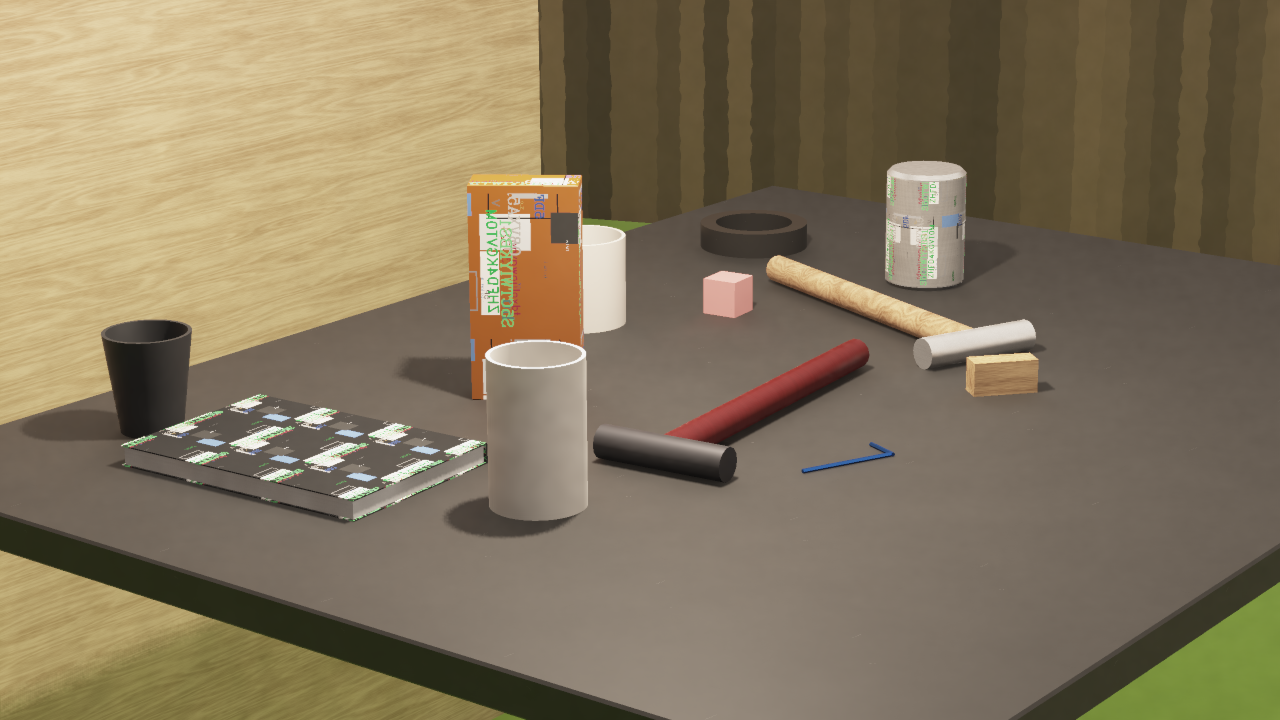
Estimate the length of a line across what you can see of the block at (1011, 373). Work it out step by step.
Physical size ≈ 6.0 cm
Edges: (966, 377), (1037, 372)
Size in the image = √((1037 - 966)² + (377 - 372)²) = 71 px
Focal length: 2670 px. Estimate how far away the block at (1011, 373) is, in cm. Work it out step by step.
Depth = focal length × physical size / size in the image = 2670 × 6.0 / 71 = 225.6 cm
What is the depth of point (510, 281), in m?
2.14
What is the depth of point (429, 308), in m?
2.44
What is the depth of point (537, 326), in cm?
215.1
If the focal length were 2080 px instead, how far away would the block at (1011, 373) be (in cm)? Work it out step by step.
Depth = focal length × physical size / size in the image = 2080 × 6.0 / 71 = 175.8 cm
